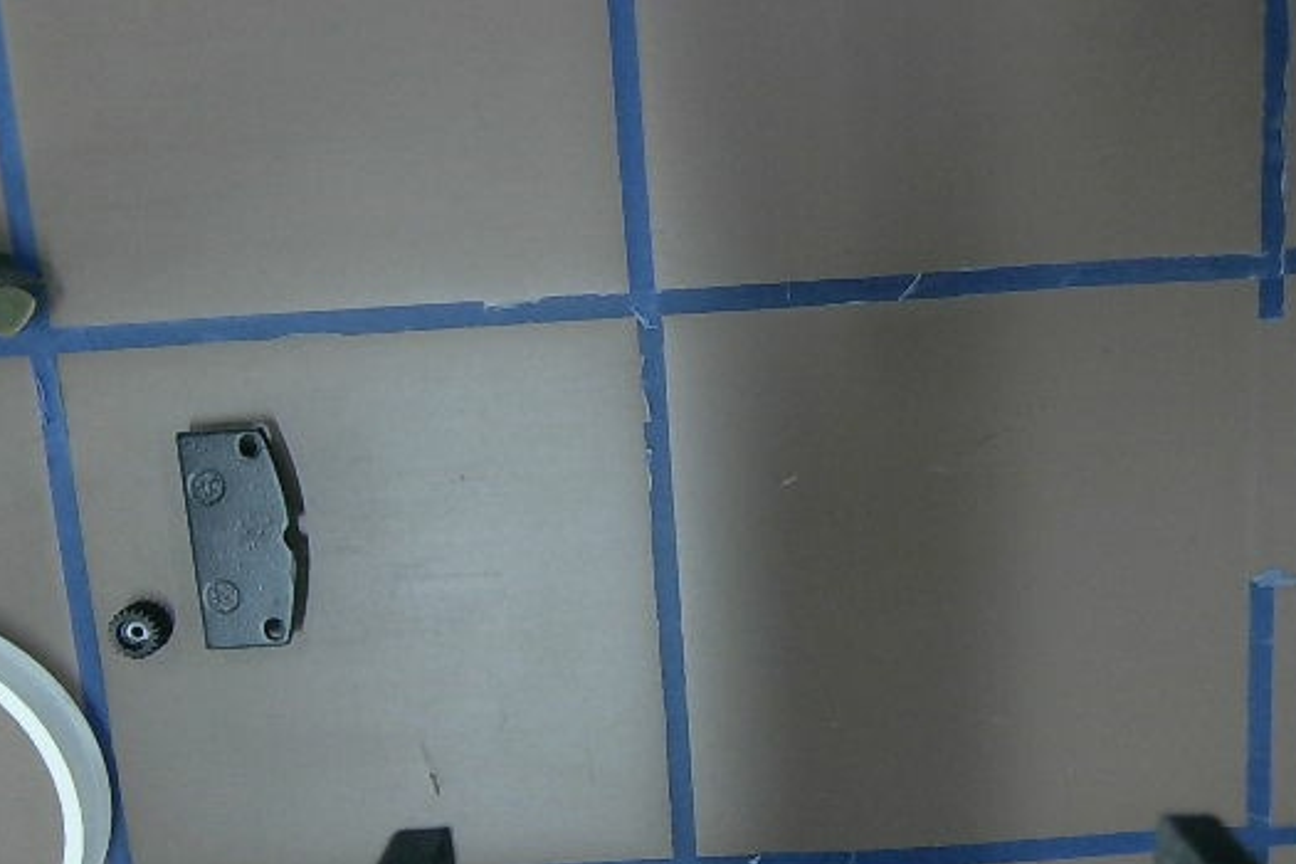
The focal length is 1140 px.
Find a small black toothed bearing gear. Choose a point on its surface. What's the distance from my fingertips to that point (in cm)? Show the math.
Where the fingertips would meet: pixel (796, 847), depth ~ 16.0 cm
Small black toothed bearing gear: pixel (144, 623), depth ~ 46.0 cm
Ahead = object depth - fingertip depth = 46.0 - 16.0 = 30.0 cm
Right of the fingertips ~ -23.9 cm
Down from the fingertips ~ 1.8 cm
Straight-line distance = sqrt(ahead**2 + right**2 + down**2) = sqrt(30.0**2 + (-23.9)**2 + 1.8**2) = 38.4 cm
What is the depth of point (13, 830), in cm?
48.5
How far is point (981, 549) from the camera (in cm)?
46.1
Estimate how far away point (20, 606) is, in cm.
46.9
